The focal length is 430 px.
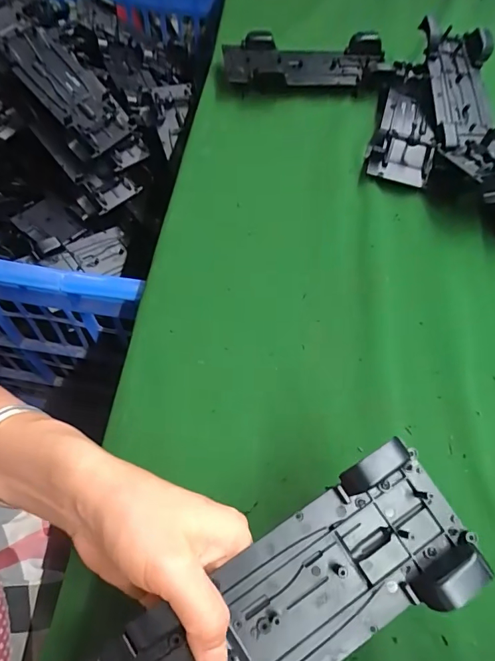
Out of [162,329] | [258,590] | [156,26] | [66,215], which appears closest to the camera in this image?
[258,590]

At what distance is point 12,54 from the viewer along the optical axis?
53.3cm

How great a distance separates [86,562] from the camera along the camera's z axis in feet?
0.681

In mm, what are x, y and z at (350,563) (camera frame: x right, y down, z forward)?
(52, 120, 207)

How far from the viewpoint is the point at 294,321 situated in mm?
364

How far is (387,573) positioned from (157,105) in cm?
58.1

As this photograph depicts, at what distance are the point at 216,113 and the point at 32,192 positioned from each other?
0.280 metres

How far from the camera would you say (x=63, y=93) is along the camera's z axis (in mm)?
542

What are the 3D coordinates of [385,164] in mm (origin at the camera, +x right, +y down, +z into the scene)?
(139, -164, 464)

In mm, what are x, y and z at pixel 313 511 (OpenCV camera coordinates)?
(34, 95, 214)

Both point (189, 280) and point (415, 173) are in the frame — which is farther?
point (415, 173)

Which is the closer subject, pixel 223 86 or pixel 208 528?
pixel 208 528

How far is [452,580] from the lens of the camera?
0.627 feet

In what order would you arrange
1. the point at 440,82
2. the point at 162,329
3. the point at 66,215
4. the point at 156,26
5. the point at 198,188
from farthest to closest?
the point at 156,26 → the point at 66,215 → the point at 440,82 → the point at 198,188 → the point at 162,329

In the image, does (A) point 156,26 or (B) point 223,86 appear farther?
(A) point 156,26

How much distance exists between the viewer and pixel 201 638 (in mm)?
169

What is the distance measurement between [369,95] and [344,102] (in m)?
0.030

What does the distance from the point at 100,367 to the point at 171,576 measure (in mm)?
418

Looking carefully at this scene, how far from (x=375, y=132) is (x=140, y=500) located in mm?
457

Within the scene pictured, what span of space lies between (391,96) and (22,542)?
1.910ft

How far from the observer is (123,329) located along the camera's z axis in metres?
0.503

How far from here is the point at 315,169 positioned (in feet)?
1.506

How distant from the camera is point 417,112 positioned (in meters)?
0.506
